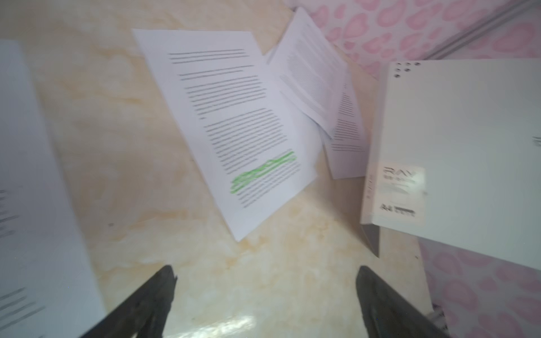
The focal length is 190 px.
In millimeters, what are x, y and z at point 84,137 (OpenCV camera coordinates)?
(-181, -30, 191)

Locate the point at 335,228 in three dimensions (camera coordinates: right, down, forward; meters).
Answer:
(0.140, 0.111, 0.372)

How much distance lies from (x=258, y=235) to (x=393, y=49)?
73.3 centimetres

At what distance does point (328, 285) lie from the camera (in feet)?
1.070

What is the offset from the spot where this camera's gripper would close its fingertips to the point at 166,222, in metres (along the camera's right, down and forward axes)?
(-0.108, 0.006, 0.119)

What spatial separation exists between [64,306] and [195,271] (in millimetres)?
106

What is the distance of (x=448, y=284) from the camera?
0.552 meters

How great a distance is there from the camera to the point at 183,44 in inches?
11.15

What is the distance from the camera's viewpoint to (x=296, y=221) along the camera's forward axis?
1.044 feet

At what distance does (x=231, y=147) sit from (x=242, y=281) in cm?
17.0

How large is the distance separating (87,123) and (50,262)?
4.86 inches

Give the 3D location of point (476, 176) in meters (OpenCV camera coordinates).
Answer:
(0.272, 0.009, 0.241)

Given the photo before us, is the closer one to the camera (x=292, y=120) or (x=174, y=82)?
(x=174, y=82)

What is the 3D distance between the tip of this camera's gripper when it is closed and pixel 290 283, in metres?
0.223

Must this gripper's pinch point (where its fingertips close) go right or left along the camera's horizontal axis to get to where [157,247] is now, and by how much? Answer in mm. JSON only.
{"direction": "left", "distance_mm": 113}

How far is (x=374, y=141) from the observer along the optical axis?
11.73 inches

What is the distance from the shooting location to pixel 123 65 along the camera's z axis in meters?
0.230

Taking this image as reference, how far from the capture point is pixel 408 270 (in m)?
0.497

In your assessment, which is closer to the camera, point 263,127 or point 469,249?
point 469,249

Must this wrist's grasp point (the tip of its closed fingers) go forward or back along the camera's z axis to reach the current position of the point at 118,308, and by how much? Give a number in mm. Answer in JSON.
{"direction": "back", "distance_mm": 26}

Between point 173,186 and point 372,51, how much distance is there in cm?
74.2

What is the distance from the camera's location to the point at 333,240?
0.361 m

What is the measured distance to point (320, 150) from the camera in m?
0.407

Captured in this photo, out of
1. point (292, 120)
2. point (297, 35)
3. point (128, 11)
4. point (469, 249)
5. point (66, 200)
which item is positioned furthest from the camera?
point (297, 35)

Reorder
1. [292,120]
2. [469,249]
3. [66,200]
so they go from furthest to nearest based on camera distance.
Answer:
1. [292,120]
2. [469,249]
3. [66,200]

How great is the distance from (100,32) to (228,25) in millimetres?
200

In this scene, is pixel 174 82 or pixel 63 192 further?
pixel 174 82
